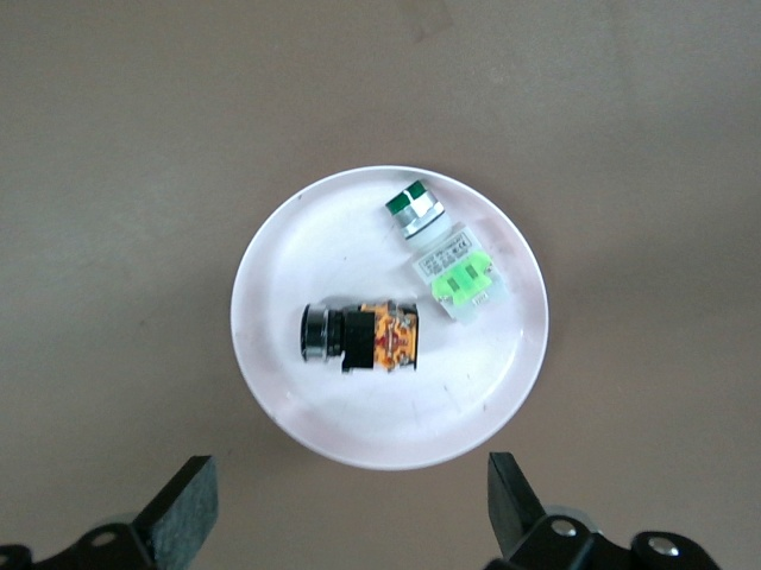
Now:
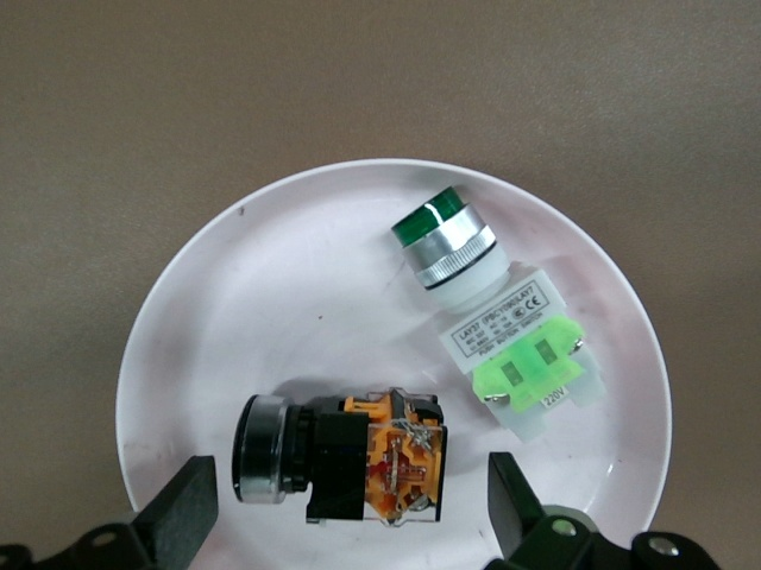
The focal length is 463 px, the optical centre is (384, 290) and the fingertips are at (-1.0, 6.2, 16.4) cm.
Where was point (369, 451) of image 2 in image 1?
[375, 331]
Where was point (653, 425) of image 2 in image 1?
[539, 314]
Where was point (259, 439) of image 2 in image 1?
[314, 327]
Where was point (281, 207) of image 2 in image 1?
[321, 194]
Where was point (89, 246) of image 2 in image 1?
[206, 220]
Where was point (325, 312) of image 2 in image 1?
[348, 255]
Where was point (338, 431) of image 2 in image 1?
[358, 320]
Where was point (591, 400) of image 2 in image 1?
[502, 301]
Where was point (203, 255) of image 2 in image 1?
[277, 224]
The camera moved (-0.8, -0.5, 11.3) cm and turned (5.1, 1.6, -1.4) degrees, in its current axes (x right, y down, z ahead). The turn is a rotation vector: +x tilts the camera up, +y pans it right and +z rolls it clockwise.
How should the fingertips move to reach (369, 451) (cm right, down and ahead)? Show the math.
Same point in image 1: (375, 331)
Lens distortion: small
Corrected for the turn = (375, 331) rotated by (-5.1, -1.6, 1.4) degrees = (360, 373)
Disparity in y = 373 - 451 = -78 px
Pixels from centre = 373 - 290 = 83 px
Depth = (focal length * move down - pixels from centre * move ahead) / disparity = (463 * (-0.5) - 83 * 11.3) / (-78) = (-231.5 - 937.9) / (-78) = -1169.4 / (-78) = 15.0 cm
Right of the camera = (x - centre x) * depth / focal length = (369 - 384) * 15.0 / 463 = -0.5 cm
Down from the camera = (y - centre y) * depth / focal length = (451 - 290) * 15.0 / 463 = 5.2 cm
Offset = (right, down, depth) - fingertips = (-0.5, 5.2, 15.0) - (-1.0, 6.2, 16.4) = (0.5, -1.0, -1.4) cm
Between the fingers? maybe
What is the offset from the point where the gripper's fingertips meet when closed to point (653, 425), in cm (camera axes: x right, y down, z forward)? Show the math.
Same point in image 1: (539, 314)
Lens distortion: small
Corrected for the turn = (539, 314) rotated by (-5.1, -1.6, 1.4) degrees = (525, 359)
Disparity in x = 525 - 653 = -128 px
Pixels from centre = 525 - 384 = 141 px
Depth = (focal length * move right - pixels from centre * move ahead) / disparity = (463 * (-0.8) - 141 * 11.3) / (-128) = (-370.4 - 1593.3) / (-128) = -1963.7 / (-128) = 15.3 cm
Right of the camera = (x - centre x) * depth / focal length = (653 - 384) * 15.3 / 463 = 8.9 cm
Down from the camera = (y - centre y) * depth / focal length = (425 - 290) * 15.3 / 463 = 4.5 cm
Offset = (right, down, depth) - fingertips = (8.9, 4.5, 15.3) - (-1.0, 6.2, 16.4) = (9.9, -1.7, -1.1) cm
Between the fingers? no
